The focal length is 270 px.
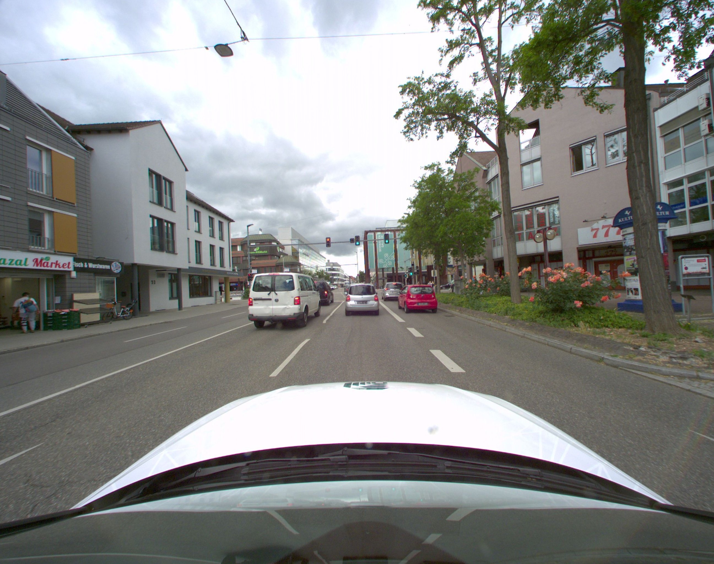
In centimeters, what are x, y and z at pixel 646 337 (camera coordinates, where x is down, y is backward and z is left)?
(121, -575, -612)

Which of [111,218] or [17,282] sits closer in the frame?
[17,282]

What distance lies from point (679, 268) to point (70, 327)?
2452 centimetres

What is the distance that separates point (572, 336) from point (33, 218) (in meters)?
20.5

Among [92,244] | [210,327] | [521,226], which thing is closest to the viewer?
[210,327]

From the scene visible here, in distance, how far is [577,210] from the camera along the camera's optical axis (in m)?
19.3

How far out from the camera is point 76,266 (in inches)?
510

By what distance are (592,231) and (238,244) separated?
245 feet

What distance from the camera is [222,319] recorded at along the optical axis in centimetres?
1422

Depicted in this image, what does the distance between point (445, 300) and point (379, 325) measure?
335 inches

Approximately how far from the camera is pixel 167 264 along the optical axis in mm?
19386

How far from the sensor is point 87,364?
591cm

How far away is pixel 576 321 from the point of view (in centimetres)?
738

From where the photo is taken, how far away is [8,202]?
10.6 metres

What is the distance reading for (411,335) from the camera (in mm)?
7579

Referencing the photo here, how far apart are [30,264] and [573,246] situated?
99.9ft

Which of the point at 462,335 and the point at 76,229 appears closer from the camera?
the point at 462,335

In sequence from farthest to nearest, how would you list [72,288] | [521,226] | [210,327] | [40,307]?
[521,226]
[72,288]
[40,307]
[210,327]

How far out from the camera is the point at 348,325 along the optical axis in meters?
9.70

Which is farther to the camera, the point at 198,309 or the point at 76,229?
the point at 198,309

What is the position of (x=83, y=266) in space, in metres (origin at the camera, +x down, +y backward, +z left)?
(-0.68, -13.31, 13.85)

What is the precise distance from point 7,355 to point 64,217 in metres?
7.93

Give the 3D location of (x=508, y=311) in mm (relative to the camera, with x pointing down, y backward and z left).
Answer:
(1089, -9376, -5148)
